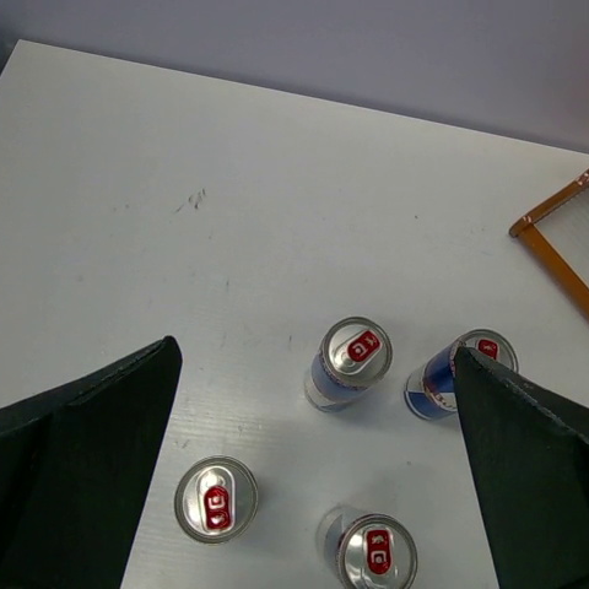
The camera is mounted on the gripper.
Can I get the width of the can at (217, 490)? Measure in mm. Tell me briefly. The can at (217, 490) has a width of 50 millimeters.
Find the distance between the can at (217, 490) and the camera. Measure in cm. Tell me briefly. In this image, the depth of the can at (217, 490) is roughly 29.8 centimeters.
